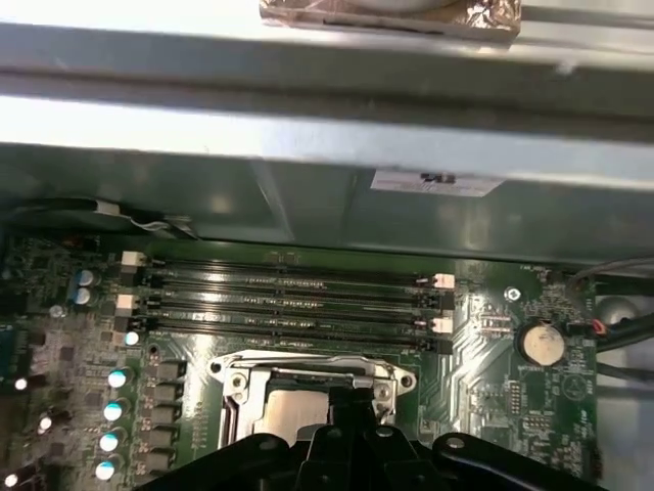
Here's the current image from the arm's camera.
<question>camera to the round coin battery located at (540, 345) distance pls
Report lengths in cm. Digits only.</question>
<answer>19.7</answer>
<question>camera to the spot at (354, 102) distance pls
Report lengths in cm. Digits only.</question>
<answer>6.0</answer>
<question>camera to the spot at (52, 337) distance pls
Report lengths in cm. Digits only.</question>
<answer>20.0</answer>
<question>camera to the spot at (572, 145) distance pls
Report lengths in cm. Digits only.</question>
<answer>6.0</answer>
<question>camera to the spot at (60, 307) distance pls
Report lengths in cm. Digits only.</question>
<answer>20.0</answer>
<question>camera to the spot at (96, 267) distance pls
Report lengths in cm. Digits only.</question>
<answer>20.5</answer>
